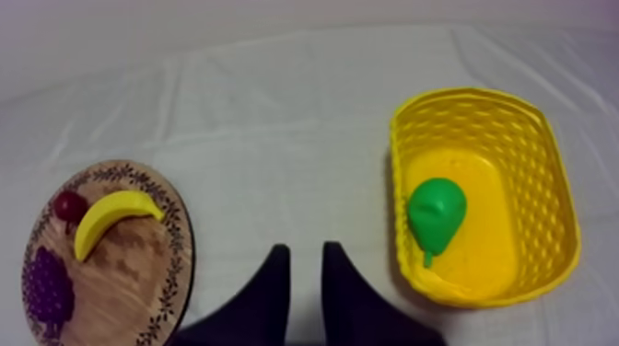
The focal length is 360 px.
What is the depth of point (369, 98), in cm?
47.2
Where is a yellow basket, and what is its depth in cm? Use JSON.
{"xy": [553, 183], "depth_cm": 31.0}
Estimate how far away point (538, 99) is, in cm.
45.2
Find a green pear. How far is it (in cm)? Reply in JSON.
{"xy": [436, 213], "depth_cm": 32.1}
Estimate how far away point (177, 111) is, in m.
0.493
